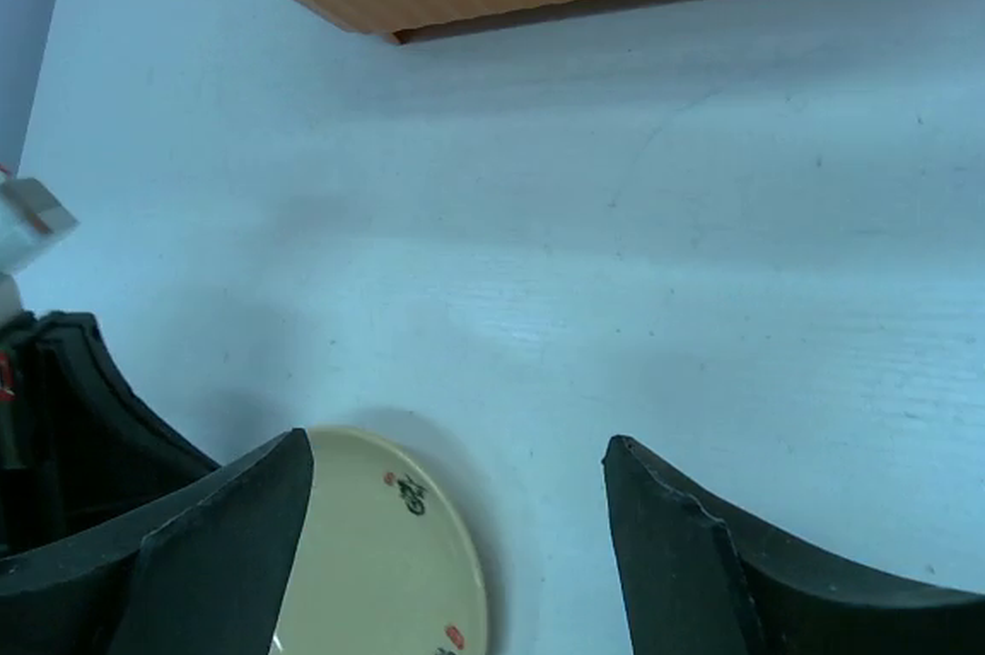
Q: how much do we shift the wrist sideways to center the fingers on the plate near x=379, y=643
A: 4.2 cm left
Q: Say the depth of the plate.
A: 30.6 cm
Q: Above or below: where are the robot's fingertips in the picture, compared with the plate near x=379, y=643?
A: above
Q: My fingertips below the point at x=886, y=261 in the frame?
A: yes
